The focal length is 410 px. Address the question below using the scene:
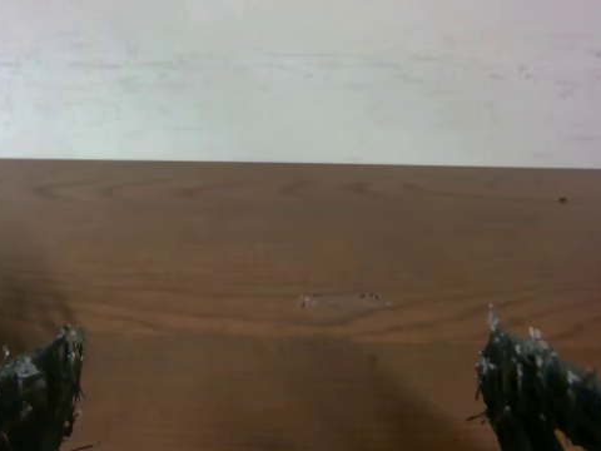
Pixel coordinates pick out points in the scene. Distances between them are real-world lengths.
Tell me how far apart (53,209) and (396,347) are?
42.1cm

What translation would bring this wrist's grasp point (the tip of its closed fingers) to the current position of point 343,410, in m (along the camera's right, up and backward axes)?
(0.036, -0.088, -0.176)

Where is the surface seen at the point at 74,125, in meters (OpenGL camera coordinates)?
(-0.337, 0.149, -0.578)

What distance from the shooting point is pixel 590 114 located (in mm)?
597

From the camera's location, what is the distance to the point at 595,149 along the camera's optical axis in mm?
623

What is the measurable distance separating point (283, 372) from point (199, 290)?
117 millimetres

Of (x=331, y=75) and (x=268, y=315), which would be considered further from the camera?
(x=331, y=75)

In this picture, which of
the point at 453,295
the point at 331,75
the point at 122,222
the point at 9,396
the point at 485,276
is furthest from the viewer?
the point at 331,75

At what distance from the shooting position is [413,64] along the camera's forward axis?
0.55 metres

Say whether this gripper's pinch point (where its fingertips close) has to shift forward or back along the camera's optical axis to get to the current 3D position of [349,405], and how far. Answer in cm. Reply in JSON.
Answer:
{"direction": "forward", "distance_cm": 17.9}

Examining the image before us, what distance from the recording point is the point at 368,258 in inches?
16.45

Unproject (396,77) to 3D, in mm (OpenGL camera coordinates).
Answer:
(129, 201, -560)

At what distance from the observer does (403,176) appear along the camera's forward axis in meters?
0.59

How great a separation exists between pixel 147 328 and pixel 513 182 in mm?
522

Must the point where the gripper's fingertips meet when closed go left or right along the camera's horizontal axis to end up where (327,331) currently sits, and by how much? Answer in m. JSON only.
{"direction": "right", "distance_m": 0.029}

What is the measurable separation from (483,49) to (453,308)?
0.37 meters

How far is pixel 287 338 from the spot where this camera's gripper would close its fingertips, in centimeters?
23.3

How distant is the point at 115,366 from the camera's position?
11.33 inches

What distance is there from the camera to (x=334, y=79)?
1.834 feet

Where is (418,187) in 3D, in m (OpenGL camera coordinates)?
(0.160, 0.052, -0.567)

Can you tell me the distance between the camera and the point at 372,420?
0.27m

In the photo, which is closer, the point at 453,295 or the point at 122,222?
the point at 453,295

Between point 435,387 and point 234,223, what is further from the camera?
point 234,223

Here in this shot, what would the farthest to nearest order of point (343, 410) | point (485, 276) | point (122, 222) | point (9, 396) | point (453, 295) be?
point (122, 222) → point (485, 276) → point (453, 295) → point (343, 410) → point (9, 396)

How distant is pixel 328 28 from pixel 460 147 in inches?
10.15

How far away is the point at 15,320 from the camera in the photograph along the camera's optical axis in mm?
319

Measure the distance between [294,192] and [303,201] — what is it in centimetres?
2.6
